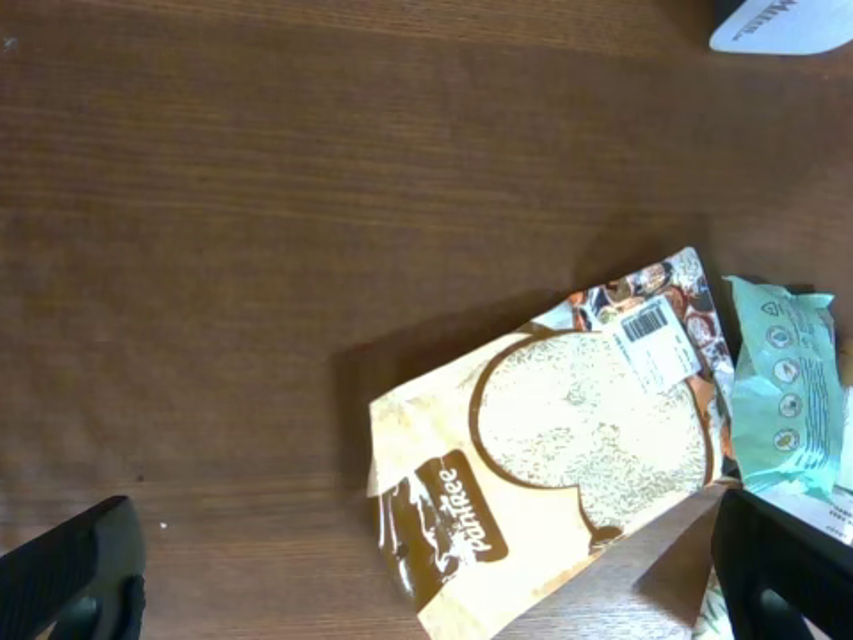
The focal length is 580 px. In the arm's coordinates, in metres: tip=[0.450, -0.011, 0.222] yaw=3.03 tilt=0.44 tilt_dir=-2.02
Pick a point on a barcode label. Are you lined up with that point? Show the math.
Barcode label: at (640, 326)
Where the gripper would land: (366, 365)
Offset right in the picture ≈ 0.156 m
Offset up in the picture ≈ 0.023 m
Picture right, in the arm's axes = (cos(yaw), sin(yaw)) = (cos(3.03), sin(3.03)) = (-0.994, 0.111)
Picture up, in the arm's axes = (-sin(yaw), cos(yaw)) = (-0.111, -0.994)
Move = offset right · picture right + offset up · picture up = 0.156 · (-0.994, 0.111) + 0.023 · (-0.111, -0.994) = (-0.158, -0.006) m
Goal = tip + move = (0.450, -0.011) + (-0.158, -0.006) = (0.292, -0.017) m
Distance to move = √((-0.158)² + (-0.006)²) = 0.158 m
Lined up (within 0.02 m)? 0.158 ≥ 0.02, so no
